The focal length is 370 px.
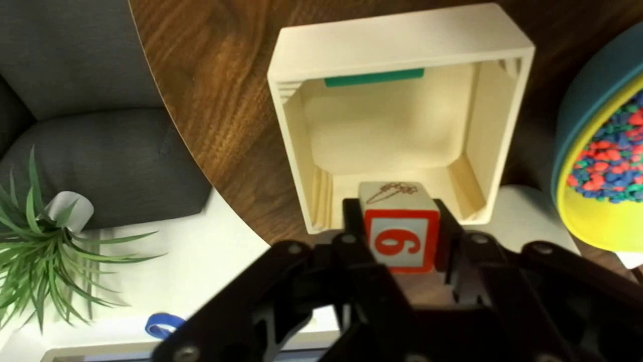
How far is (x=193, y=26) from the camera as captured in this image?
0.778 ft

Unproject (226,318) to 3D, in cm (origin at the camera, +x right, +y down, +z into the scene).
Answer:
(-2.4, 3.3, 8.9)

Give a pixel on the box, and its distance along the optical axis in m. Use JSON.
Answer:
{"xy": [387, 125], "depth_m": 0.287}

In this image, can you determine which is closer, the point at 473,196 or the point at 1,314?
the point at 473,196

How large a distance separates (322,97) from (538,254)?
7.48 inches

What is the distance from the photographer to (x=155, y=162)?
1013 millimetres

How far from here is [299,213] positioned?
0.364 meters

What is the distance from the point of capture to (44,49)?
3.065 feet

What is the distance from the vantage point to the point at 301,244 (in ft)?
0.398

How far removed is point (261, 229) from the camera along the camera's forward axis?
1.252 ft

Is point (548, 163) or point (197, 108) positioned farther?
point (548, 163)

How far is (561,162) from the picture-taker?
224mm

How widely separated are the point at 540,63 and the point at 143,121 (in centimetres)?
101.3

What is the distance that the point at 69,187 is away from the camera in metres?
1.015

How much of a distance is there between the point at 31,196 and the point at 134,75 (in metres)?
0.389

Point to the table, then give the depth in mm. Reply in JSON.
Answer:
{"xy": [225, 110], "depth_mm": 281}

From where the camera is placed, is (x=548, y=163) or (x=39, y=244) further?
(x=39, y=244)

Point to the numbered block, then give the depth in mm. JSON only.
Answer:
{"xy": [400, 239], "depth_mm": 148}

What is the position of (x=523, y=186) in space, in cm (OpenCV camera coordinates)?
(17.7, 0.3, 32.6)

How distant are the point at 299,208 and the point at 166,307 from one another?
84.1cm
